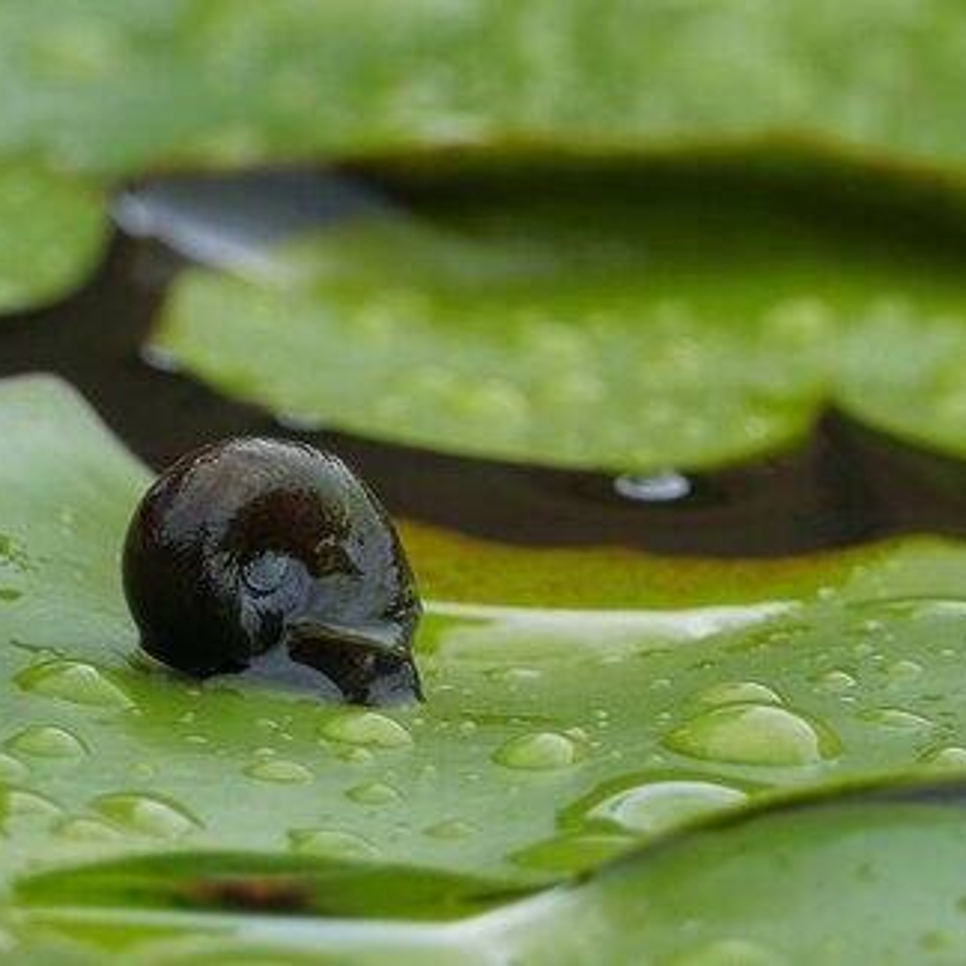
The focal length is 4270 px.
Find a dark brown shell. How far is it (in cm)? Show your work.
Pixel: (272, 573)
Edges: (141, 505), (409, 642)
Size in pixels = sqrt((409 - 141)^2 + (642 - 505)^2) = 301 px
Physical size: about 1.5 cm
Distance = focal length * physical size / size in pixels = 4270 * 1.5 / 301 = 21.3 cm
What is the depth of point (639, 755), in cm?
20.3
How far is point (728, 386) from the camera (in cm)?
27.9
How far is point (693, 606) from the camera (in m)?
0.236
